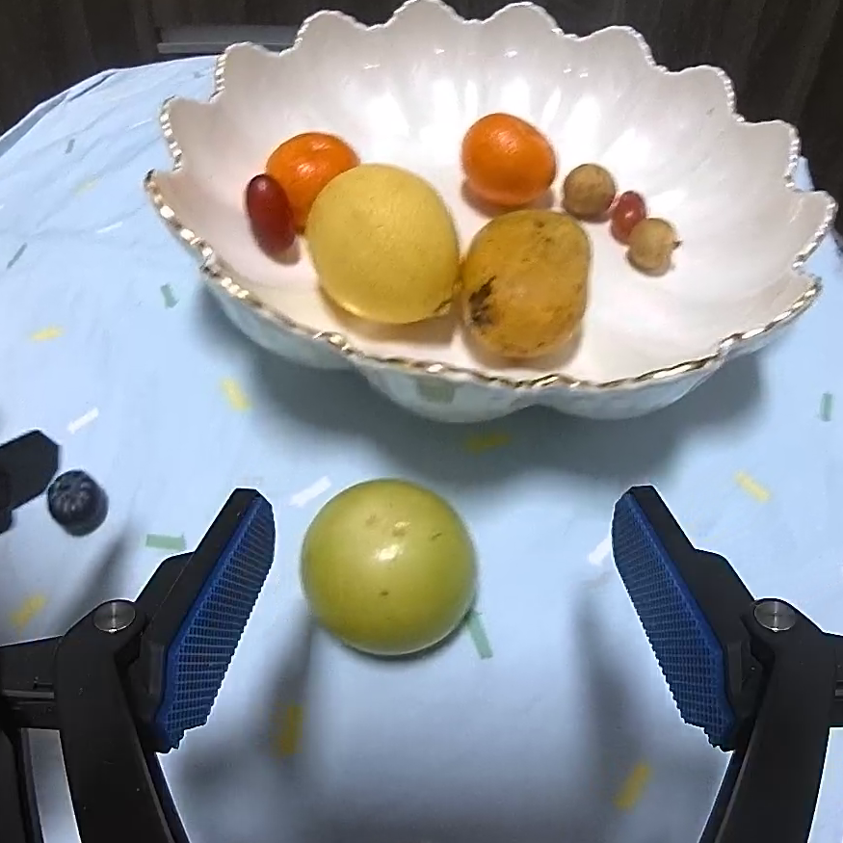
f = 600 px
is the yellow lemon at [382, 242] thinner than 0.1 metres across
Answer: Yes.
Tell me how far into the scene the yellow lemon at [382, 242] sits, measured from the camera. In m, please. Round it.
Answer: 0.20
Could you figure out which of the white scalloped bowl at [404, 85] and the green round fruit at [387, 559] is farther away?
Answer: white scalloped bowl
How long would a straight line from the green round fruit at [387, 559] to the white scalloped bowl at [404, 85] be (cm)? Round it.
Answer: 27
